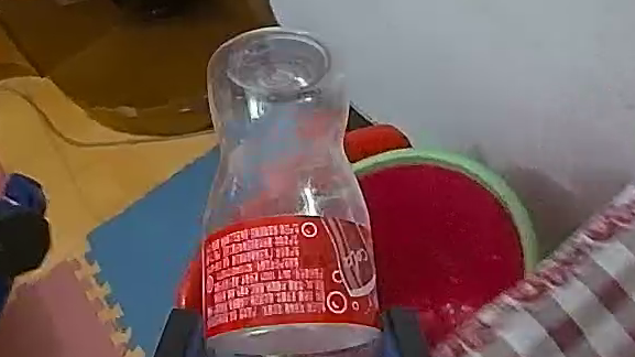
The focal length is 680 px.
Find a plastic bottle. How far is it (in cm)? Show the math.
Pixel: (286, 268)
Edges: (204, 306), (376, 291)
Size in pixels = √((376 - 204)² + (306 - 291)²) = 173 px
Real size ≈ 2.8 cm
Depth = focal length × real size / size in pixels = 680 × 2.8 / 173 = 11.0 cm
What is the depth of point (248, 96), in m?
0.12
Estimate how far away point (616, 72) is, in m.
0.49
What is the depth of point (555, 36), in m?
0.53
